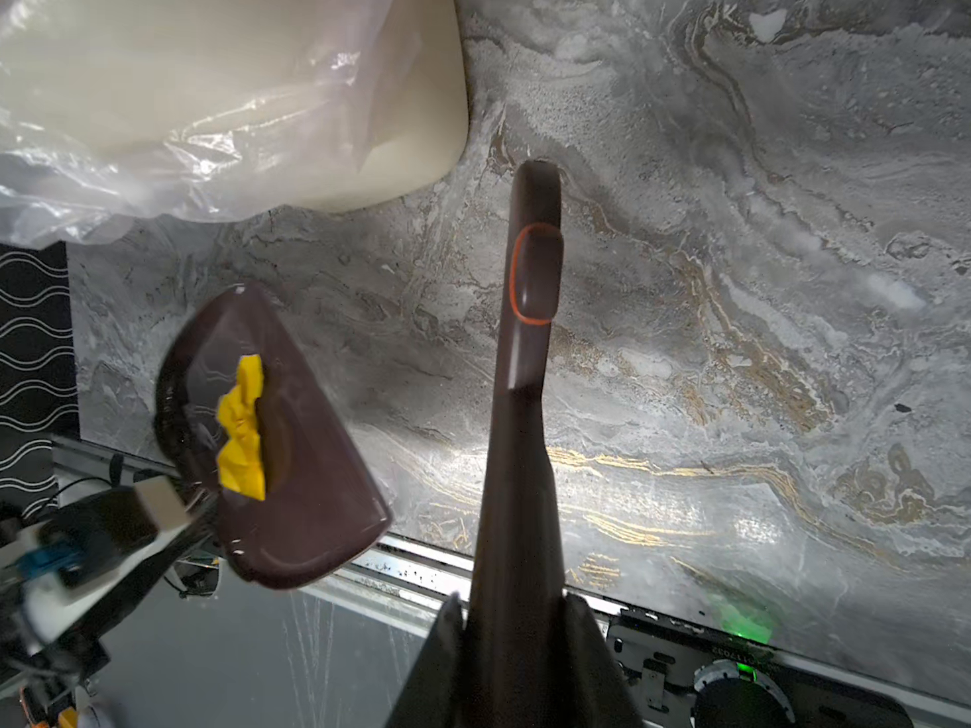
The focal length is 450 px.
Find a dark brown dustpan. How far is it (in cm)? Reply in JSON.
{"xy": [321, 517], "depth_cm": 27.4}
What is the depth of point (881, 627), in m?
0.297
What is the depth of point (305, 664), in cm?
50.1
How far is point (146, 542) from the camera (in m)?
0.218
